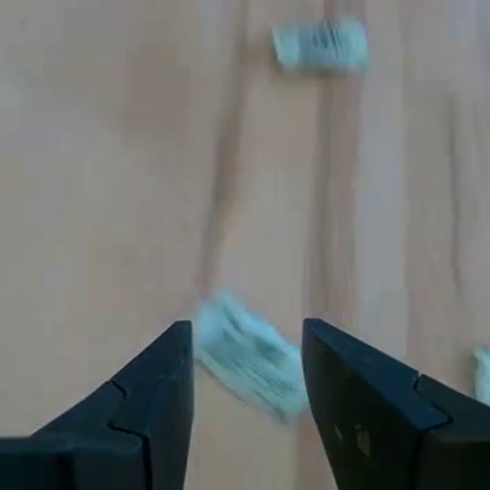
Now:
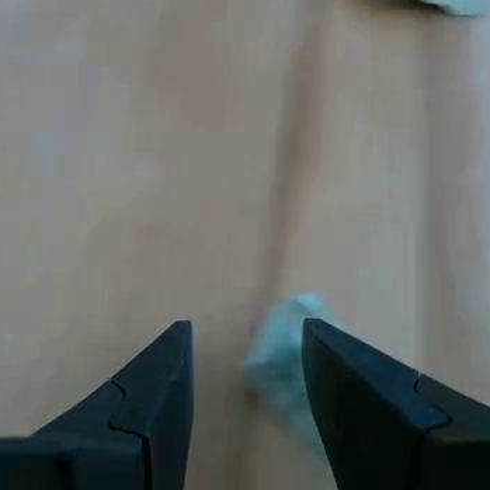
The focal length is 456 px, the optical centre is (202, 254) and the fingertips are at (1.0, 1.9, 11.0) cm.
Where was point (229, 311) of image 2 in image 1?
[174, 310]
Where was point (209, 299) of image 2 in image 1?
[161, 302]
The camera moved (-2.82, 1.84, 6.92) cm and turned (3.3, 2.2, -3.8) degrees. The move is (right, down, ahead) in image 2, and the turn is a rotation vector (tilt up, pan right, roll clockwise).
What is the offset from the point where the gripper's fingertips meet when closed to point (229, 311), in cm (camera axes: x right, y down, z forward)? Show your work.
Same point in image 1: (174, 310)
Lens distortion: small
Without the rotation = (174, 310) rotated by (-3.3, -2.2, 3.8) degrees = (151, 334)
Parallax in x = 151 - 229 = -78 px
Pixels from centre = 151 - 202 = -51 px
Depth = (focal length * move right - pixels from centre * move ahead) / parallax = (456 * (-2.82) - (-51) * 6.92) / (-78) = (-1285.92 - (-352.92)) / (-78) = -933 / (-78) = 12.0 cm
Right of the camera = (x - centre x) * depth / focal length = (229 - 202) * 12.0 / 456 = 0.7 cm
Down from the camera = (y - centre y) * depth / focal length = (311 - 254) * 12.0 / 456 = 1.5 cm
Offset = (right, down, depth) - fingertips = (0.7, 1.5, 12.0) - (1.0, 1.9, 11.0) = (-0.3, -0.4, 1.0) cm
Would closing now pinch that exact spot? maybe
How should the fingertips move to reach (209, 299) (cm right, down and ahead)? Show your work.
Same point in image 1: (161, 302)
Lens distortion: small
Without the rotation = (161, 302) rotated by (-3.3, -2.2, 3.8) degrees = (139, 326)
Parallax in x = 139 - 209 = -70 px
Pixels from centre = 139 - 202 = -63 px
Depth = (focal length * move right - pixels from centre * move ahead) / parallax = (456 * (-2.82) - (-63) * 6.92) / (-70) = (-1285.92 - (-435.96)) / (-70) = -849.96 / (-70) = 12.1 cm
Right of the camera = (x - centre x) * depth / focal length = (209 - 202) * 12.1 / 456 = 0.2 cm
Down from the camera = (y - centre y) * depth / focal length = (299 - 254) * 12.1 / 456 = 1.2 cm
Offset = (right, down, depth) - fingertips = (0.2, 1.2, 12.1) - (1.0, 1.9, 11.0) = (-0.8, -0.7, 1.1) cm
Would closing now pinch that exact spot? maybe
